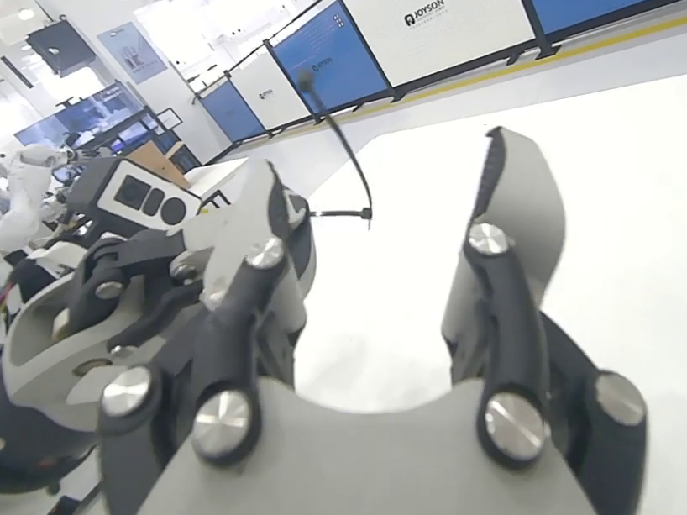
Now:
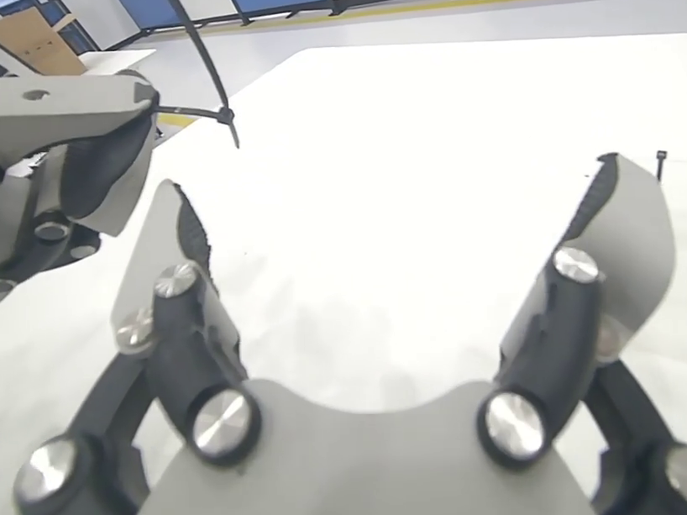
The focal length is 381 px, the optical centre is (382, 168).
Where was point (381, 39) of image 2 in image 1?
[445, 116]
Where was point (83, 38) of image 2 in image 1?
[190, 158]
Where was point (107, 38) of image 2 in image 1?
[206, 154]
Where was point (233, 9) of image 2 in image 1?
[307, 112]
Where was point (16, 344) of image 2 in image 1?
hidden
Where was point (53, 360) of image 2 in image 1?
hidden
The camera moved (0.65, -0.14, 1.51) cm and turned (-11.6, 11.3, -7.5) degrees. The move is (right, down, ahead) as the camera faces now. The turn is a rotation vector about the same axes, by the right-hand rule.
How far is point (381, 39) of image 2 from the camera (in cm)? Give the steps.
Same point in image 1: (445, 116)
Lens distortion: small
With the camera's turn undone = (445, 116) rotated by (11.6, -11.3, 7.5) degrees = (382, 40)
Disparity in x = 382 - 381 = 1 px, too small to triangulate
Depth ~ 235.6 cm
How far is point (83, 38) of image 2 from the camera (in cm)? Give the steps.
Same point in image 1: (190, 158)
Lens distortion: too large to triangulate
Depth ~ 411.3 cm
